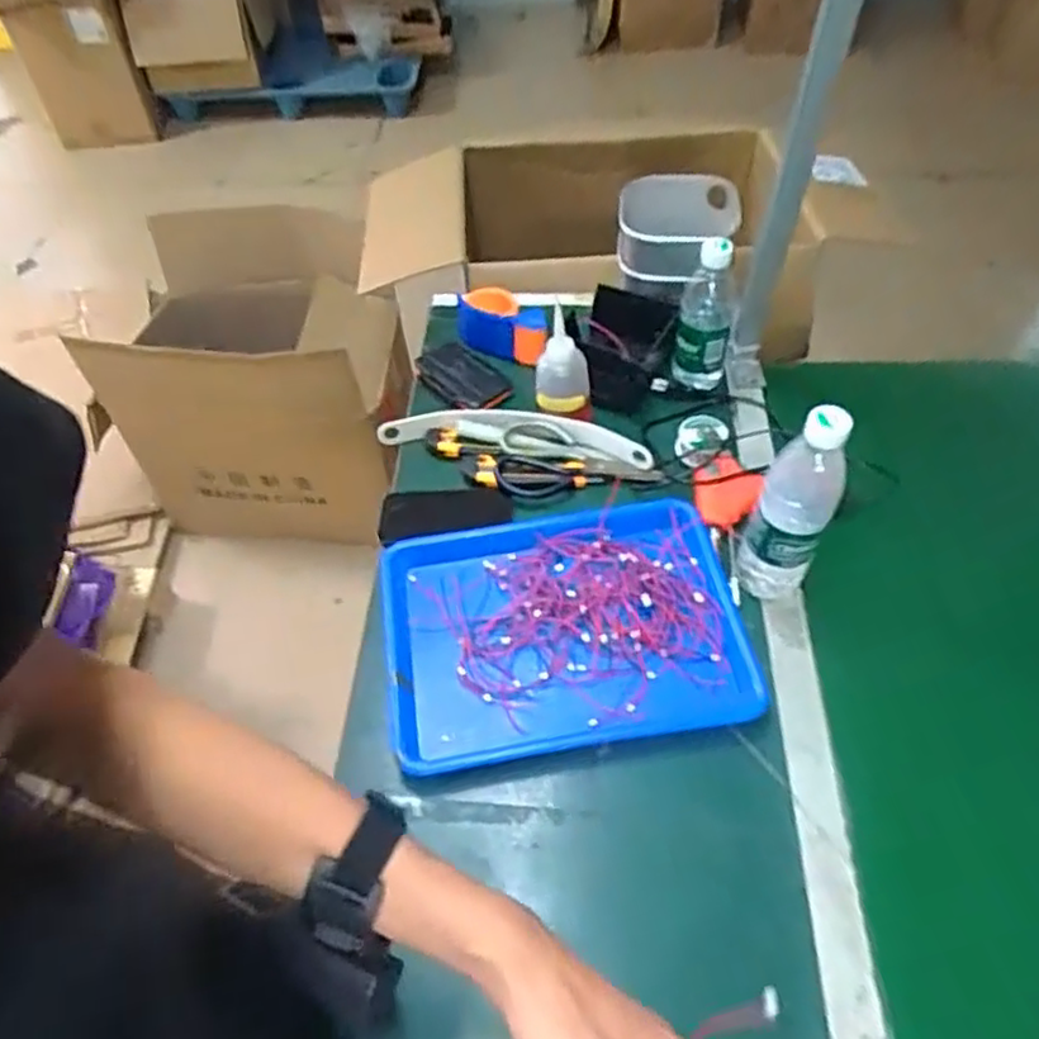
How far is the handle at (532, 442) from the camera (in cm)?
90.6
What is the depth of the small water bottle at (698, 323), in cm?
91.5
